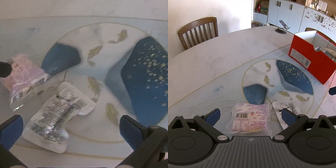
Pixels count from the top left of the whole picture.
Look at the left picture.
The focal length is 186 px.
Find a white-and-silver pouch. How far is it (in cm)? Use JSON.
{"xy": [56, 118], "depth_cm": 27.1}
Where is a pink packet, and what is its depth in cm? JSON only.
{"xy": [24, 77], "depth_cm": 27.7}
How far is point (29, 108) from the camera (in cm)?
29.3
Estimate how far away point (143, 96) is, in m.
0.27
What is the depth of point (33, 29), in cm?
37.9
